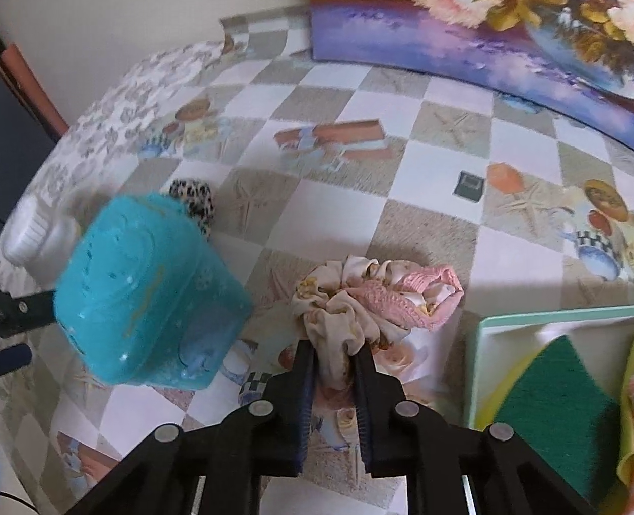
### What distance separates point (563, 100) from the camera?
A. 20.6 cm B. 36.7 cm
A.

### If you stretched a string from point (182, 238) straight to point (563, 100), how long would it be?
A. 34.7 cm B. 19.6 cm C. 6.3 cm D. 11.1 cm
A.

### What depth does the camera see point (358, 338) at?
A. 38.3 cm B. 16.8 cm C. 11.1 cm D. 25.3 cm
C.

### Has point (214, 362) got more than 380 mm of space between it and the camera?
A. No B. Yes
A.

